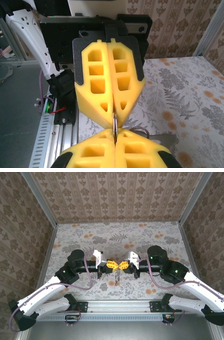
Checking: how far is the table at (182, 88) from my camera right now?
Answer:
0.60m
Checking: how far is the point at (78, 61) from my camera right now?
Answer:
0.10m
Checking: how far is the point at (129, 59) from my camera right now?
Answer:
0.11m
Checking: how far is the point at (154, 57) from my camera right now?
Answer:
0.84m
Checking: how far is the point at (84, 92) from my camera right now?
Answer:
0.09m
